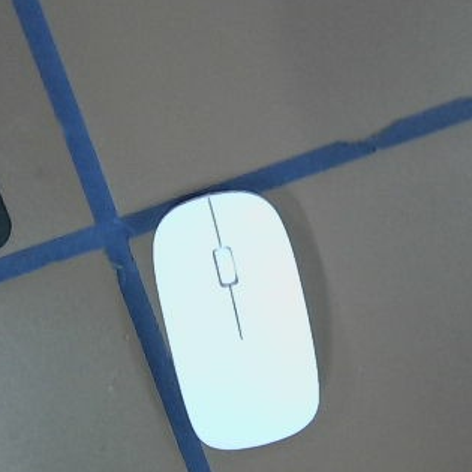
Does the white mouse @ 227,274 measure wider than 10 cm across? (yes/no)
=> No
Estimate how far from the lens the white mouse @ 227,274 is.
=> ~28.1 cm
